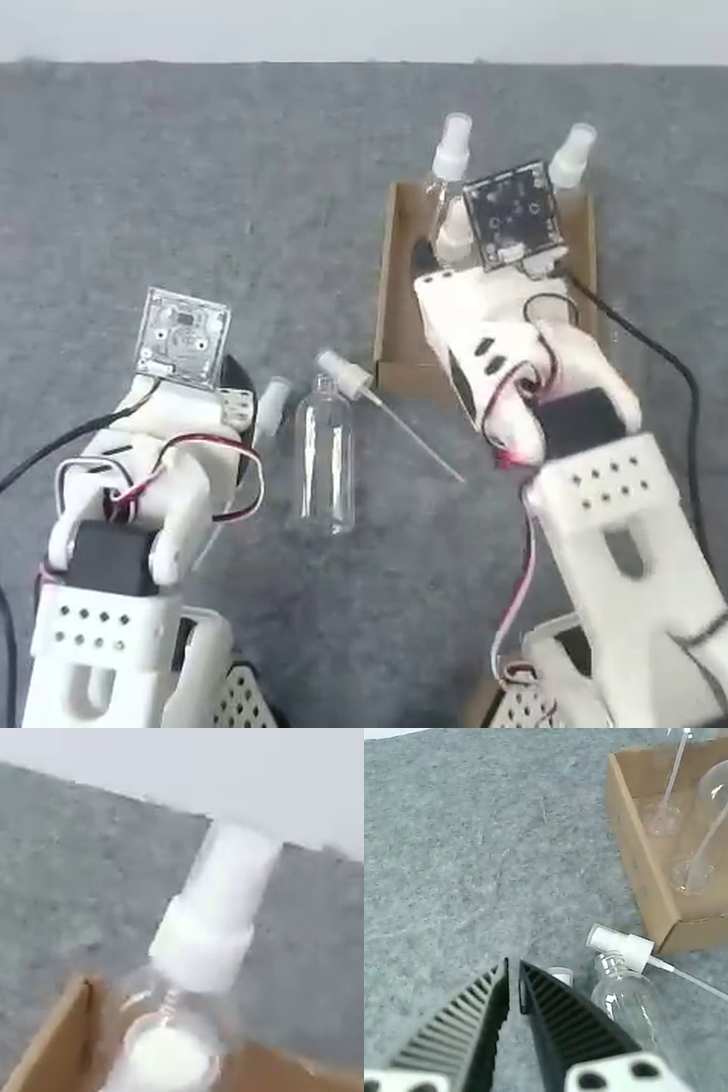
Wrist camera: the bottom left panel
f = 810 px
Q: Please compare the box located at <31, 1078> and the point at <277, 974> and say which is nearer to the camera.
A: box located at <31, 1078>
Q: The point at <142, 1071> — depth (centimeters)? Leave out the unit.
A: 18.9
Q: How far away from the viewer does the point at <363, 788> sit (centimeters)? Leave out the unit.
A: 52.8
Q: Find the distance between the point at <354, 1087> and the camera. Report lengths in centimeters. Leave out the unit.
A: 32.9
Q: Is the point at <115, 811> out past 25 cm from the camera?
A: yes
